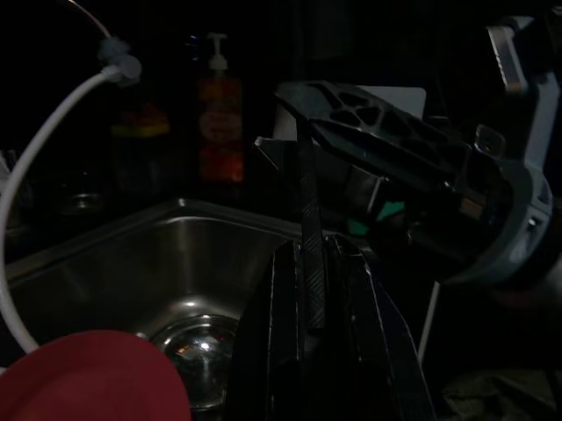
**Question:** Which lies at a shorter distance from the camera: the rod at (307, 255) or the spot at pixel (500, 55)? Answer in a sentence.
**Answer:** It's the rod at (307, 255).

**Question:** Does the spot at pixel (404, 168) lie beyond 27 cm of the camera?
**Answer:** No

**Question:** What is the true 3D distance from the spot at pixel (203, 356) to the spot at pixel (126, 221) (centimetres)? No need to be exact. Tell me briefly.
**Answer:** Looks like 24 cm.

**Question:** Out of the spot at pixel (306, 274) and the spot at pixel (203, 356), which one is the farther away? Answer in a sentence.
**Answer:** The more distant is the spot at pixel (203, 356).

